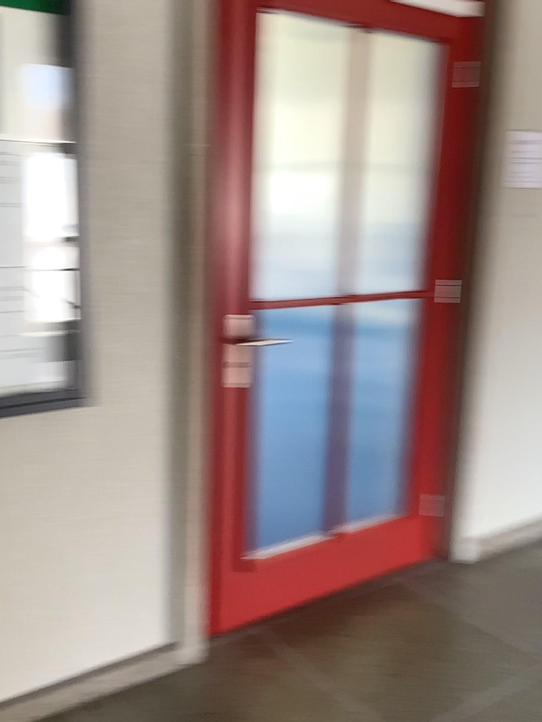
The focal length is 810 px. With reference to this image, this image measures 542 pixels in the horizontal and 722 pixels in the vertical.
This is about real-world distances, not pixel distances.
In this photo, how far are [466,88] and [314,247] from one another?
0.89 m

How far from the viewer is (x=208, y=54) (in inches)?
90.5

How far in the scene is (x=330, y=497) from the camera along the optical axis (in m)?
2.96

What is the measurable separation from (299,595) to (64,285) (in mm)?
1470

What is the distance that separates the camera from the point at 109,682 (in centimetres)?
239

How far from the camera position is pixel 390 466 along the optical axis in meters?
3.13

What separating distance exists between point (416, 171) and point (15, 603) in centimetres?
196

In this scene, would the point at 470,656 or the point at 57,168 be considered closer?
the point at 57,168

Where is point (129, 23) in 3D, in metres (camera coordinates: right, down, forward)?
(-0.37, -0.87, 2.09)

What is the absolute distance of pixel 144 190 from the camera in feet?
7.26

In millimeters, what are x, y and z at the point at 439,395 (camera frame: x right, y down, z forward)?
(665, 134, 3181)

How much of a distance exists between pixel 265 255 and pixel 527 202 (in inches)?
49.7

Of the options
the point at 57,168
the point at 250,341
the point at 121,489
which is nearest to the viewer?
the point at 57,168

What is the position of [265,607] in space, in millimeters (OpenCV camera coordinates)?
(-19, 855, 2815)

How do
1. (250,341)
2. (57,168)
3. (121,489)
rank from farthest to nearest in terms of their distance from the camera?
(250,341) > (121,489) > (57,168)

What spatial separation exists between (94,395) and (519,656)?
1600mm

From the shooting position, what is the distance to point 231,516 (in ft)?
8.71

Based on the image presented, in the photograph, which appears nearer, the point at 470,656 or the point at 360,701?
the point at 360,701

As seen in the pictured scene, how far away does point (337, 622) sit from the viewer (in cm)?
280

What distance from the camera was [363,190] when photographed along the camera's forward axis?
2.76 metres

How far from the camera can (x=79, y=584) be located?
91.5 inches

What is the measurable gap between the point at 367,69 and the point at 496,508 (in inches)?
76.4
